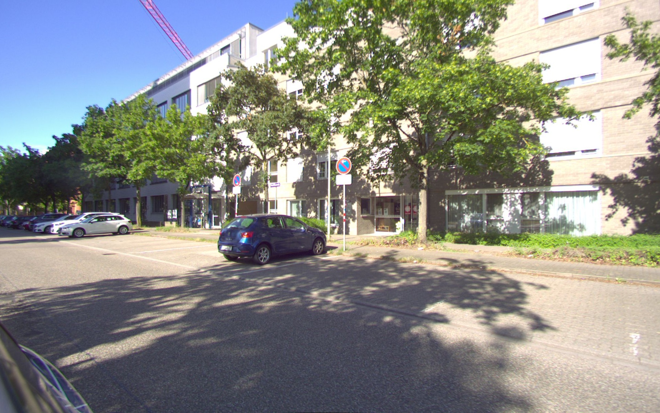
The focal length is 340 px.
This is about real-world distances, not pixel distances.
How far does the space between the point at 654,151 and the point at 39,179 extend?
2401 inches

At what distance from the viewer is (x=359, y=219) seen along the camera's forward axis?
69.9 ft

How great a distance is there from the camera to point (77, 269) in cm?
948

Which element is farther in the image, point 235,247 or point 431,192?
point 431,192

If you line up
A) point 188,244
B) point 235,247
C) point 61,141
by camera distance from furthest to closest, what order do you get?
point 61,141 → point 188,244 → point 235,247

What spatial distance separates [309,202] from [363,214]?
162 inches

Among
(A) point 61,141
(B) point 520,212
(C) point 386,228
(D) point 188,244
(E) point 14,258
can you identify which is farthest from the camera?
(A) point 61,141

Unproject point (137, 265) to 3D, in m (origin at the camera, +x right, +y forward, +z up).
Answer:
(-5.69, 10.43, -1.77)

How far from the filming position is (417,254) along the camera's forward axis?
10.8 metres

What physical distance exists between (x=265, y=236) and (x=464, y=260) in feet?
18.5

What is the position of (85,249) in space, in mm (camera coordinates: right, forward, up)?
(-11444, 16366, -2032)

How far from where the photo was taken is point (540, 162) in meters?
14.7

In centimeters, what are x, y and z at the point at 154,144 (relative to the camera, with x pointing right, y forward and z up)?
(-1062, 2133, 366)

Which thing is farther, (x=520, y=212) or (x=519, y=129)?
(x=520, y=212)

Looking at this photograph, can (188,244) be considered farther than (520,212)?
Yes

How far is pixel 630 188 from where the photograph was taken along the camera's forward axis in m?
12.9

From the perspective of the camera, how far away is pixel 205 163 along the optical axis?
24.7 m

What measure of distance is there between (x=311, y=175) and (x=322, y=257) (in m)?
13.0

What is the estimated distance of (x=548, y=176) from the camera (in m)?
14.5

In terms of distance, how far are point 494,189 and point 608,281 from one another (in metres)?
9.61

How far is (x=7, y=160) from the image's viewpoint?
5805 cm

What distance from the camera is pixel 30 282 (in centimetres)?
746

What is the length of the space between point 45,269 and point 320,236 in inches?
312
